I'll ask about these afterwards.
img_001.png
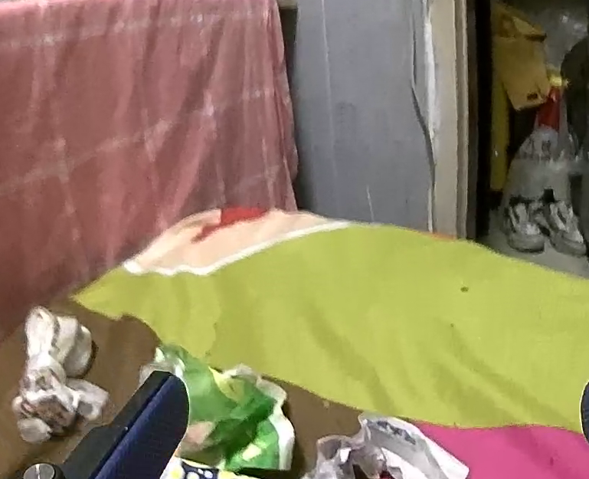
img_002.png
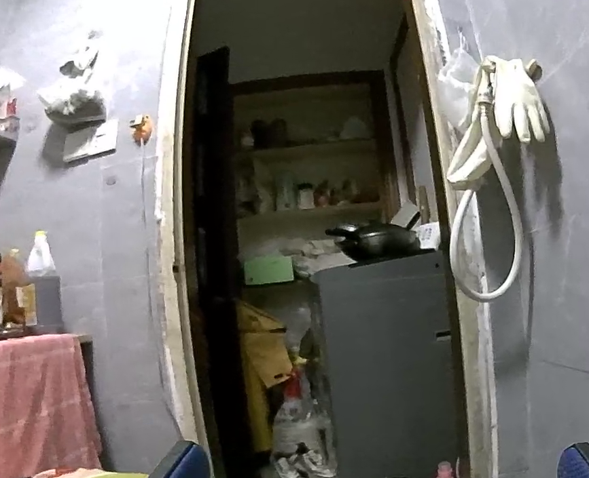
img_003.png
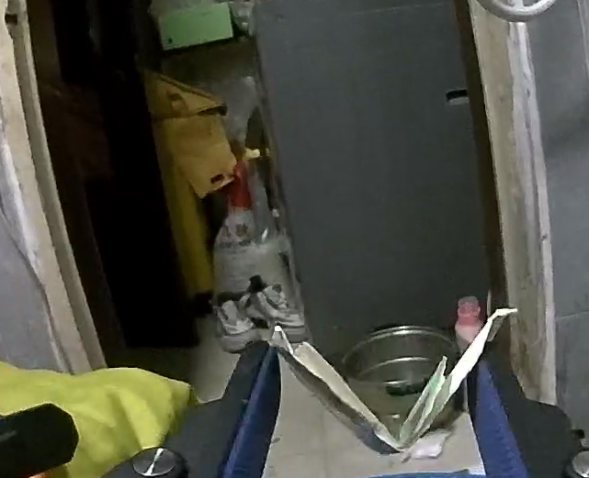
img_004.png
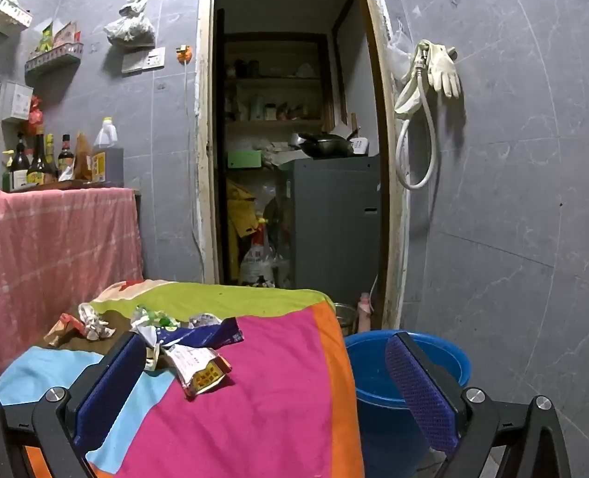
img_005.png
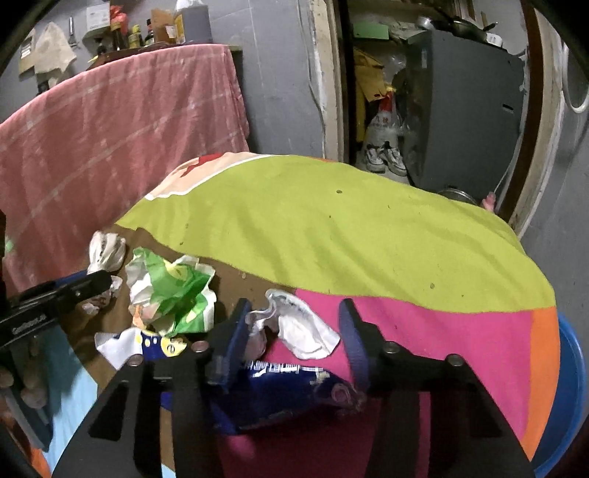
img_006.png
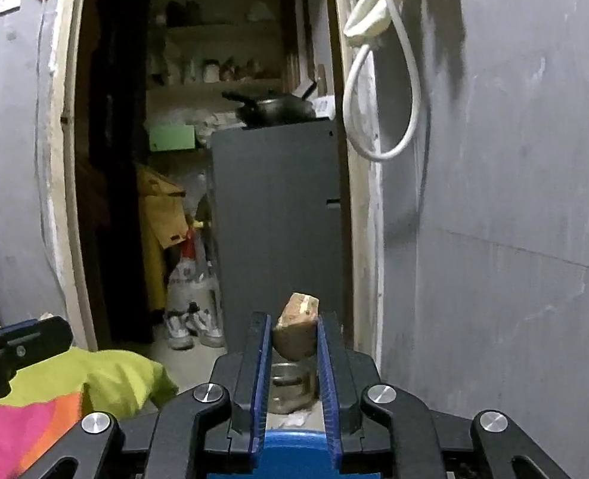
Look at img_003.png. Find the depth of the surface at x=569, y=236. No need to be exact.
about 0.77 m

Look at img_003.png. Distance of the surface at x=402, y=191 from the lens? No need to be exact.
about 1.14 m

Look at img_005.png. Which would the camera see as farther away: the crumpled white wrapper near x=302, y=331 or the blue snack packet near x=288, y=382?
the crumpled white wrapper

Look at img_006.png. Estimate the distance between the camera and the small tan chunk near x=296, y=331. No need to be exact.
about 0.12 m

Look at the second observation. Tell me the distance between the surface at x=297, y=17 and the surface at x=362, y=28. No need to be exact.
about 0.35 m

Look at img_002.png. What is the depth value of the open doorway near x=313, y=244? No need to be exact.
about 2.27 m

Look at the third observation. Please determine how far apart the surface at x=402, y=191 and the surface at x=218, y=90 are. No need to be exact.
about 0.96 m

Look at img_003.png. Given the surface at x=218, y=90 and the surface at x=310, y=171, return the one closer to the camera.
the surface at x=310, y=171

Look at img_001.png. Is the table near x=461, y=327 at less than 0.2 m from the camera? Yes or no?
no

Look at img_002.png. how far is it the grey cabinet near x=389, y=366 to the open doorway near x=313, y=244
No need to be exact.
about 1.10 m

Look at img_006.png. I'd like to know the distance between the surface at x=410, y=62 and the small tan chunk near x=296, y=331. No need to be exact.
about 0.70 m

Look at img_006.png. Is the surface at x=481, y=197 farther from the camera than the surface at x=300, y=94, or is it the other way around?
the surface at x=300, y=94

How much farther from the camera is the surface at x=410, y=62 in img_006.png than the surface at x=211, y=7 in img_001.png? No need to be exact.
0.15 m

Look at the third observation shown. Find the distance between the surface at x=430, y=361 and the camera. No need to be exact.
about 1.05 m

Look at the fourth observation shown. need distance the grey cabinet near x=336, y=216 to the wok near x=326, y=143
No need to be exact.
about 0.44 m

